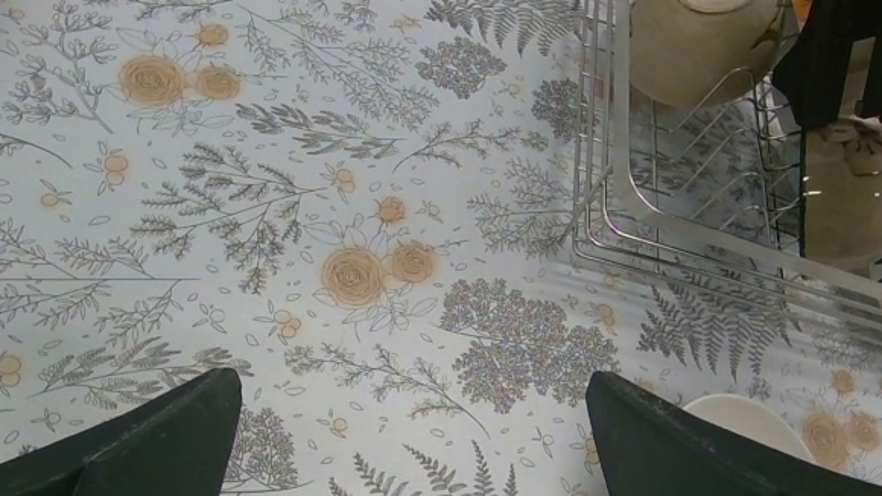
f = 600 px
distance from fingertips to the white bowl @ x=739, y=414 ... 29 centimetres
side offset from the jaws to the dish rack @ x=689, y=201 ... 22 centimetres to the right
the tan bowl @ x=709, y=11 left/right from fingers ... 19 centimetres to the right
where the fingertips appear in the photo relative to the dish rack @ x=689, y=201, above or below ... below
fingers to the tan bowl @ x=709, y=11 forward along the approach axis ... 33 centimetres
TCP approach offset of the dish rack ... 29 centimetres
